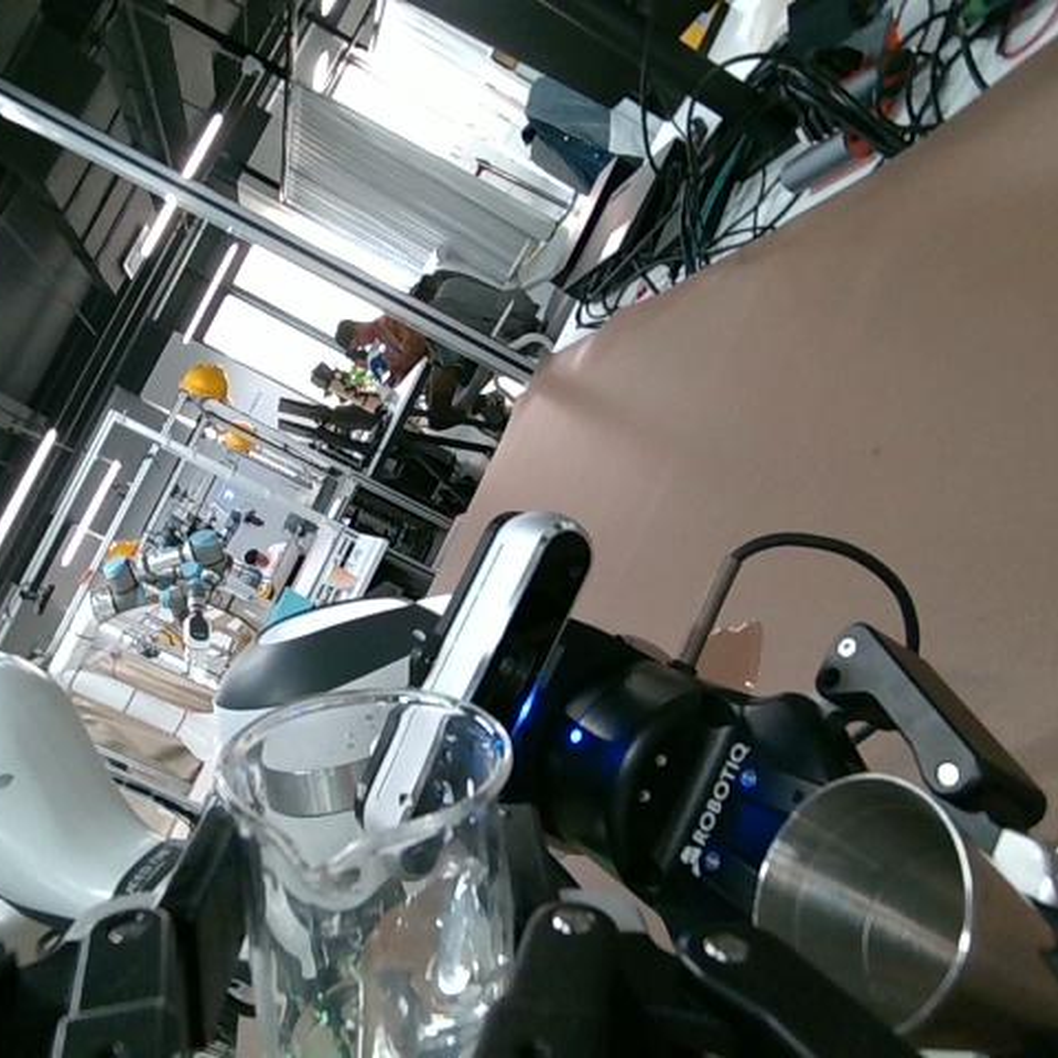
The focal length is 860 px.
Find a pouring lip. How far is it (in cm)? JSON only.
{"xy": [232, 792], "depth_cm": 15.3}
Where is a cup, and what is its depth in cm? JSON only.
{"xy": [378, 915], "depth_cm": 14.0}
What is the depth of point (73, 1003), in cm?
9.6
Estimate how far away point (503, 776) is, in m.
0.146
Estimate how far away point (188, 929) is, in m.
0.120
